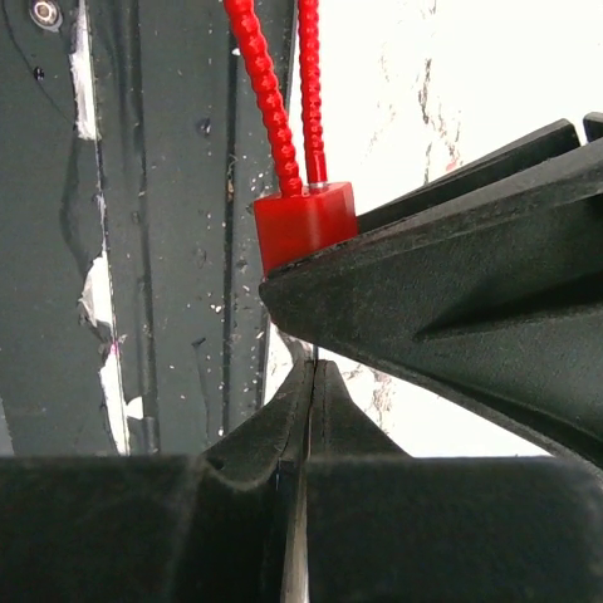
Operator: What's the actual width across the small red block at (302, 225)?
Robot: 1.3 cm
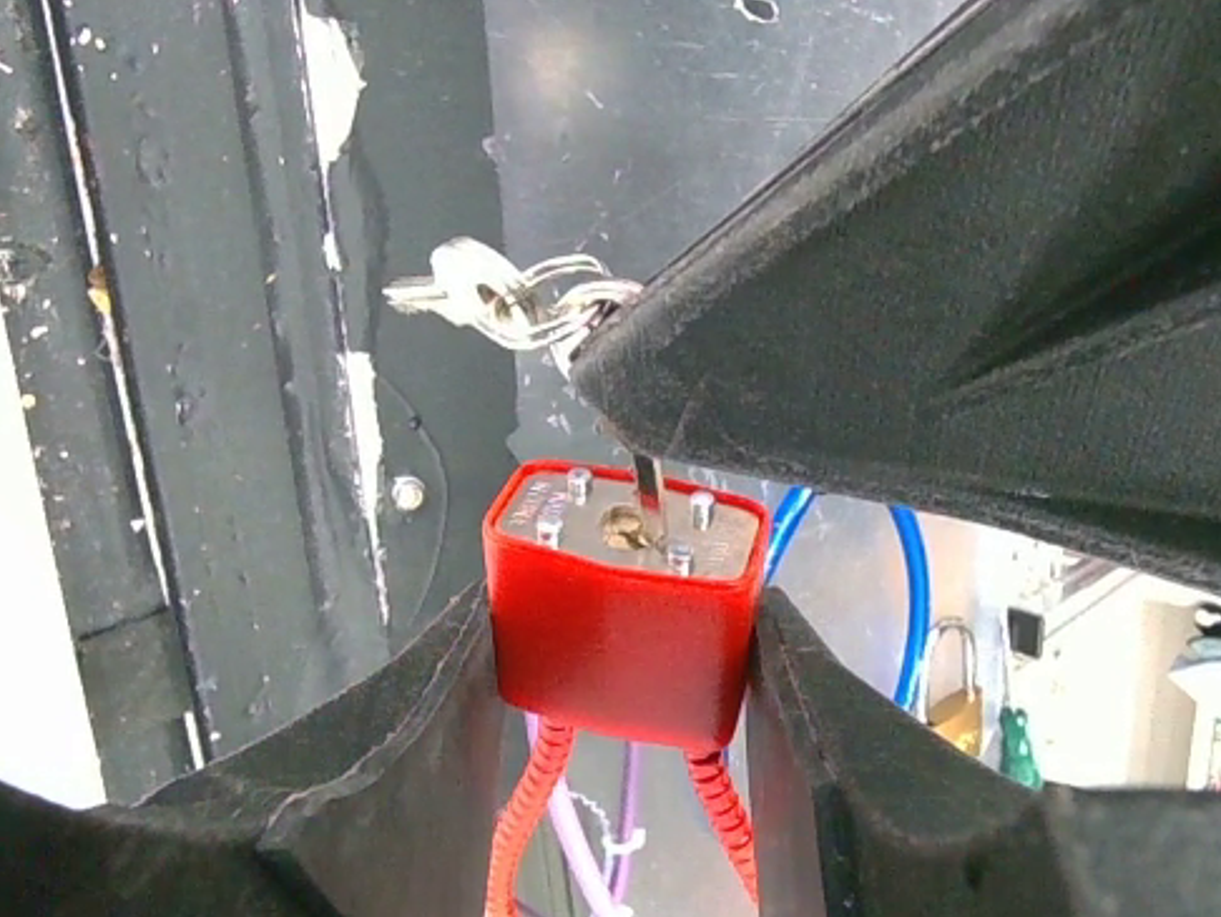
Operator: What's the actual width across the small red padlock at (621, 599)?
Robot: 3.2 cm
